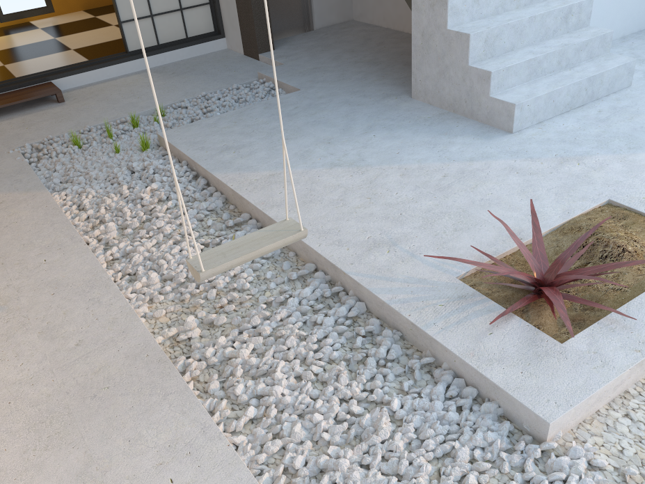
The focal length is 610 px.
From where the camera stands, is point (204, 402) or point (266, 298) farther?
point (266, 298)

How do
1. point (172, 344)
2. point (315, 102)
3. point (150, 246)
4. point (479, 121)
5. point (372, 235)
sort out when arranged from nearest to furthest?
point (172, 344) < point (372, 235) < point (150, 246) < point (479, 121) < point (315, 102)

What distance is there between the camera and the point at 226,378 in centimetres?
235

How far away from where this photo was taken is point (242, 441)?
2049 mm

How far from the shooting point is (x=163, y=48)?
604cm

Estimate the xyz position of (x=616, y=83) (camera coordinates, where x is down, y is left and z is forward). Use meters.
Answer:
(-1.05, -1.96, 4.20)

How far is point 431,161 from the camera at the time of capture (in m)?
3.58

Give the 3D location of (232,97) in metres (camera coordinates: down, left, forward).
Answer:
(-1.15, 0.73, 5.03)

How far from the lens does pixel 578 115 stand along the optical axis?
3962mm

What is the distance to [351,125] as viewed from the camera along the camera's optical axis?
416cm

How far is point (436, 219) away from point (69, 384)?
1801 millimetres

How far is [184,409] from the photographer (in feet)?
7.07

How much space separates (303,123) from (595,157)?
1866 millimetres

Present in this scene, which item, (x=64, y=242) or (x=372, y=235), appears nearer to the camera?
(x=372, y=235)

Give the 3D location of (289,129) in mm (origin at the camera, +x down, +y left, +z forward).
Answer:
(-752, 224, 4200)

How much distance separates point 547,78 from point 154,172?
260 cm

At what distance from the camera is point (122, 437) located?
2068mm

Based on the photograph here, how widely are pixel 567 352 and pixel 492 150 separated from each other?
1.75 metres

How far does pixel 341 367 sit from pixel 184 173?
80.9 inches

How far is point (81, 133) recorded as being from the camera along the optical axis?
4692 mm

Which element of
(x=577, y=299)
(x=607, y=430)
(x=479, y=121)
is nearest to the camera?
(x=607, y=430)

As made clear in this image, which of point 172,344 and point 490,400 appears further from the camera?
point 172,344

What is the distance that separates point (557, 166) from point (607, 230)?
773 millimetres
